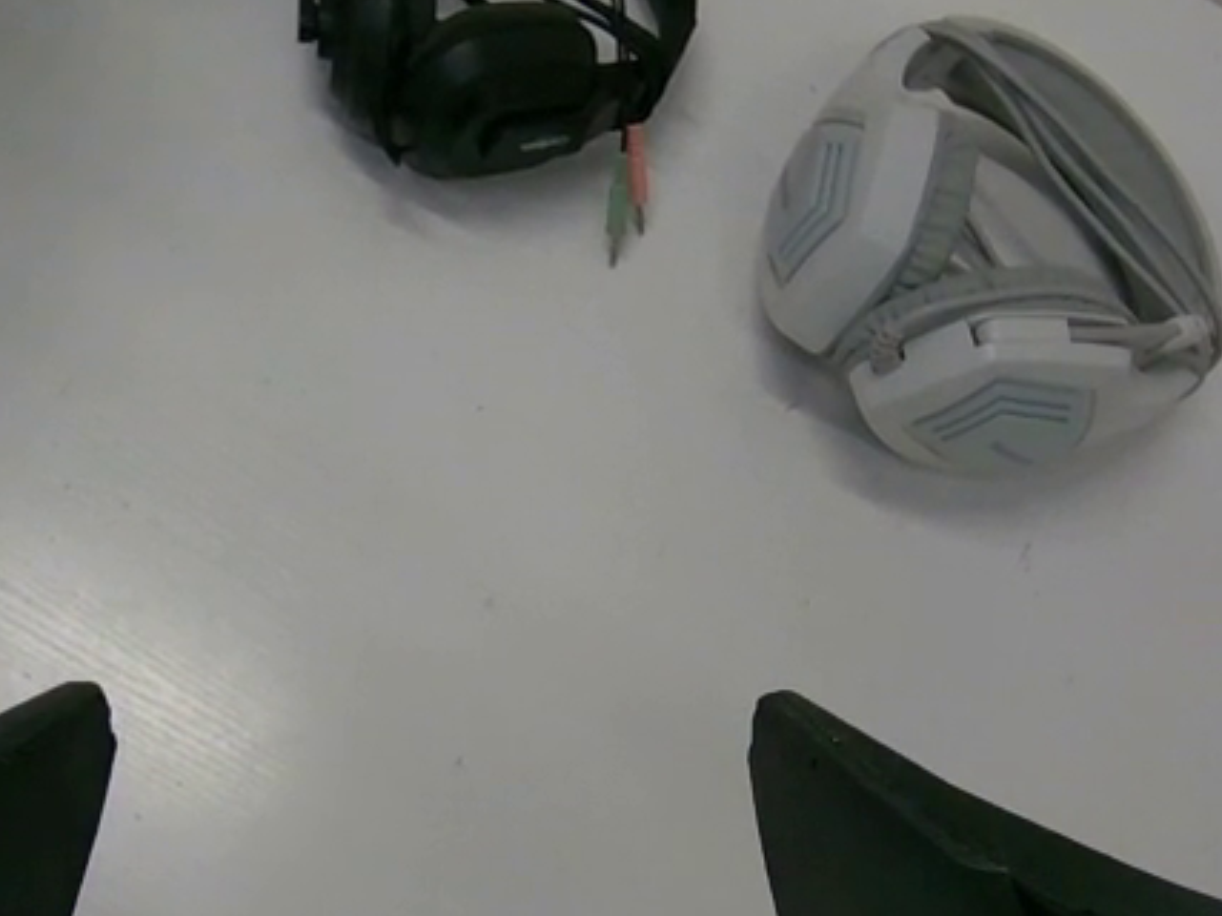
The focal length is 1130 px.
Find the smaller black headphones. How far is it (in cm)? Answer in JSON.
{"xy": [485, 90], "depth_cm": 43.1}
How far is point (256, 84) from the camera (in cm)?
48.9
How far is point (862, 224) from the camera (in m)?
0.409
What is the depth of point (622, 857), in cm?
41.2
